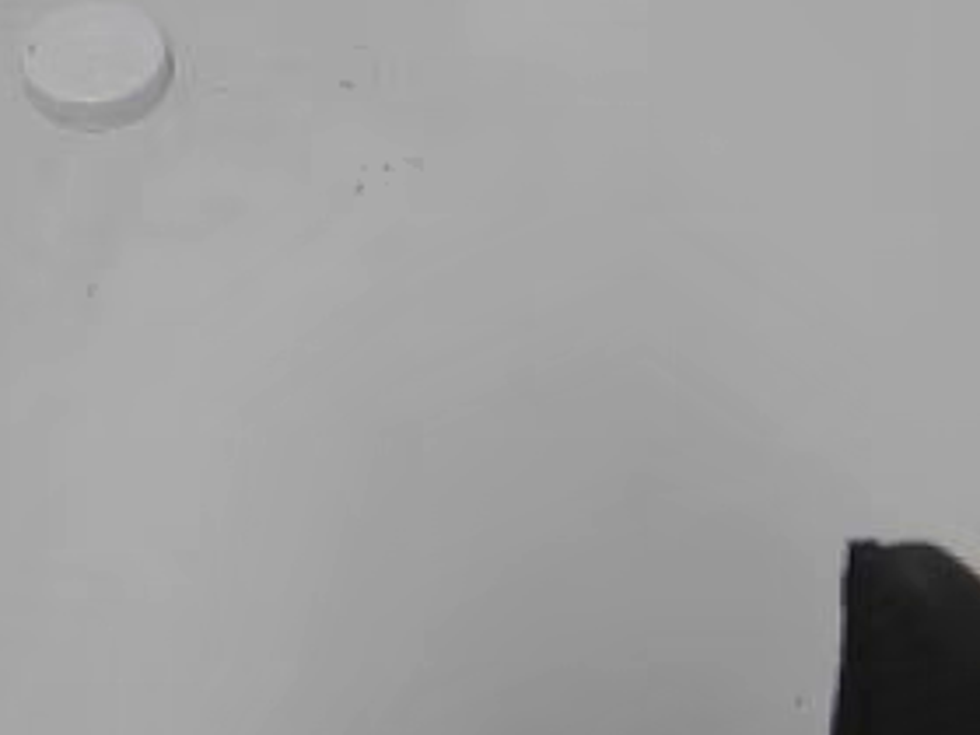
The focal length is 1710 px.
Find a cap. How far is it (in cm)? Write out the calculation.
Position in the image: (99, 64)
Opposite edges: (19, 68), (173, 68)
Size in pixels = 173 - 19 = 154 px
True size ≈ 4.2 cm
Distance from the camera = focal length * true size / size in pixels = 1710 * 4.2 / 154 = 46.6 cm
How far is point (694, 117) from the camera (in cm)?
47.3
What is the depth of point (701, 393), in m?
0.42
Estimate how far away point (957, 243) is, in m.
0.45
